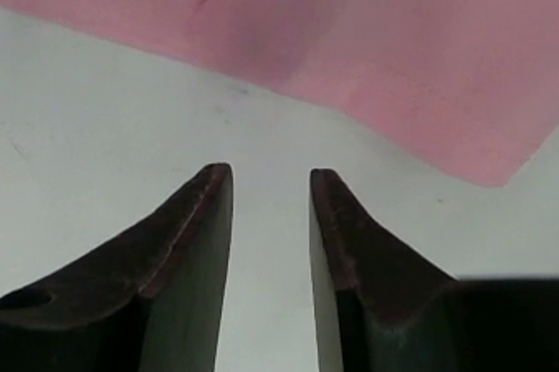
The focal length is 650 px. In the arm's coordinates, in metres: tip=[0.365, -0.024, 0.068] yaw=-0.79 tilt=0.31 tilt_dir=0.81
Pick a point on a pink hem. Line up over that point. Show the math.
Pink hem: at (161, 37)
Spot straight below the gripper: (277, 71)
Offset right in the image ≈ -0.033 m
Offset up in the image ≈ 0.012 m
Image right, in the arm's axes = (cos(yaw), sin(yaw)) = (cos(-0.79), sin(-0.79)) = (0.704, -0.710)
Image up, in the arm's axes = (-sin(yaw), cos(yaw)) = (0.710, 0.704)
Move = offset right * image right + offset up * image up = -0.033 * (0.704, -0.710) + 0.012 * (0.710, 0.704) = (-0.015, 0.032) m
Target = tip + move = (0.365, -0.024) + (-0.015, 0.032) = (0.350, 0.008) m
Length of the move = sqrt((-0.015)^2 + 0.032^2) = 0.035 m
Lined up to begin with (within 0.02 m)? 0.035 >= 0.02, so no
